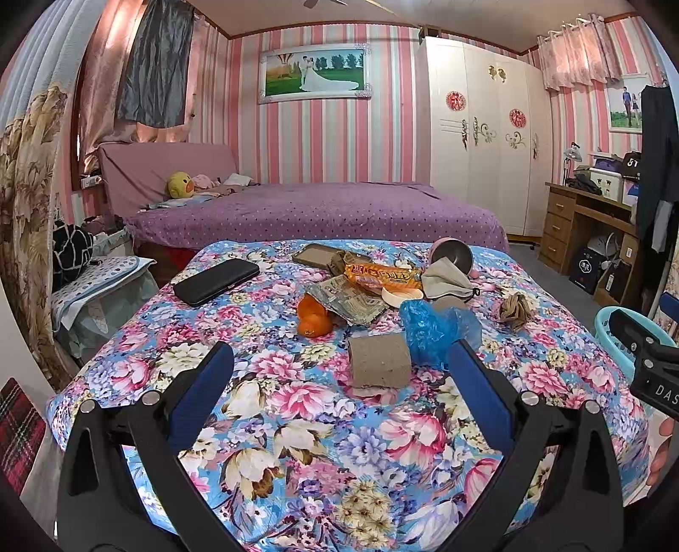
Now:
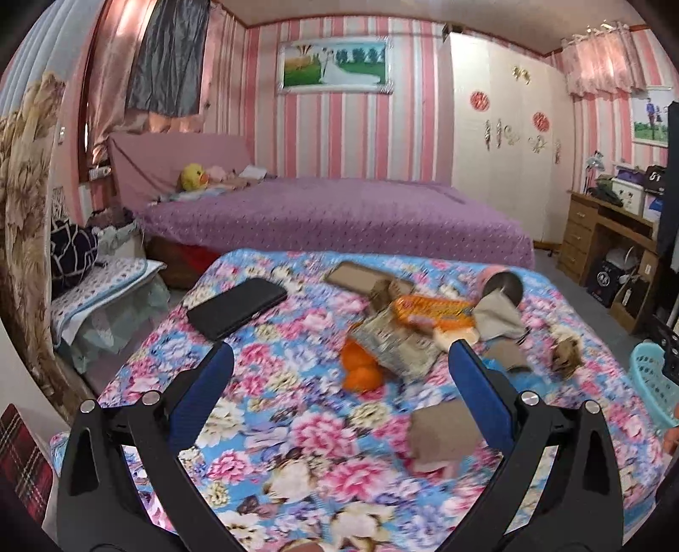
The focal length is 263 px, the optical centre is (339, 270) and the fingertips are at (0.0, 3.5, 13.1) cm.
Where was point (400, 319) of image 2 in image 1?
[349, 280]
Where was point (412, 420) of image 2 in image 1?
[350, 352]
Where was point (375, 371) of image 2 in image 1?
[325, 321]
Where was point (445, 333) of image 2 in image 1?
[393, 292]
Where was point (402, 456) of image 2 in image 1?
[342, 384]
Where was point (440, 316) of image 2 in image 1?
[388, 279]
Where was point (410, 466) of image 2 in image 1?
[349, 391]
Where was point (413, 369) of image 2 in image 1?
[357, 317]
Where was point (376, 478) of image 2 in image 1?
[315, 397]
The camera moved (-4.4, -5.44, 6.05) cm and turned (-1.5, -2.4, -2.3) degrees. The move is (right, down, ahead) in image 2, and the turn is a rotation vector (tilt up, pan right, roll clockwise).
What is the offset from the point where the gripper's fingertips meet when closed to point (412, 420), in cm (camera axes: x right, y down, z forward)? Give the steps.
Same point in image 1: (350, 352)
Lens distortion: too large to triangulate
Depth ≈ 18.4 cm
Right of the camera ≈ 6.0 cm
Down from the camera ≈ 12.3 cm
Offset = (right, down, depth) - fingertips = (6.0, 12.3, 18.4) - (0.0, 3.5, 13.1) = (6.0, 8.8, 5.3) cm
Between the fingers? no
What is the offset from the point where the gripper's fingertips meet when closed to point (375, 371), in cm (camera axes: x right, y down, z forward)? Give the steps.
Same point in image 1: (325, 321)
Lens distortion: too large to triangulate
Depth ≈ 24.8 cm
Right of the camera ≈ 3.6 cm
Down from the camera ≈ 10.1 cm
Offset = (right, down, depth) - fingertips = (3.6, 10.1, 24.8) - (0.0, 3.5, 13.1) = (3.6, 6.6, 11.7) cm
Between the fingers? no
